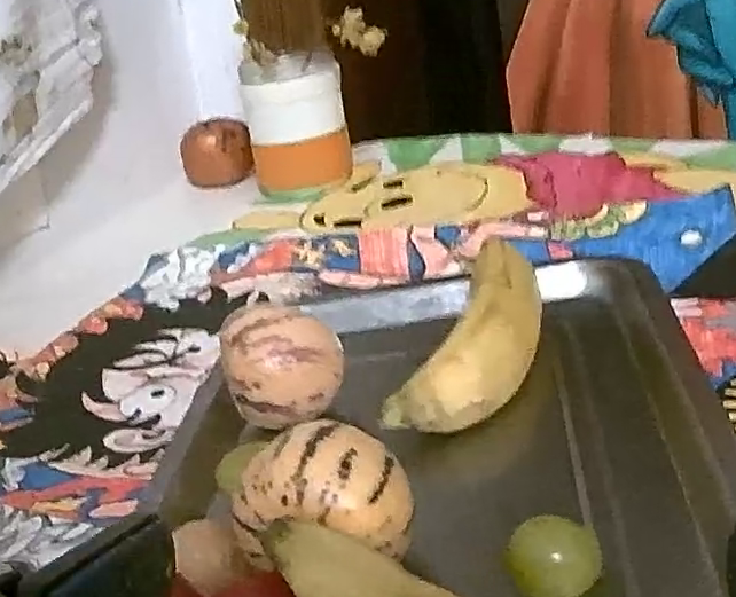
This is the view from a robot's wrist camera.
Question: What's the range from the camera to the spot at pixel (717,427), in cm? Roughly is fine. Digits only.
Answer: 26

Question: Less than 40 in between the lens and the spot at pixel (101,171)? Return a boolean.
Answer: true

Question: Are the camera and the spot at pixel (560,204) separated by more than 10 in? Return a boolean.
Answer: true

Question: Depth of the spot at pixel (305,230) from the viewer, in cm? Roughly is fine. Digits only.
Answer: 60

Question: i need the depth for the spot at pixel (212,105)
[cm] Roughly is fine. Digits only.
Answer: 81

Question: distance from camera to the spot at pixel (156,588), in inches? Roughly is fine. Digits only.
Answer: 5

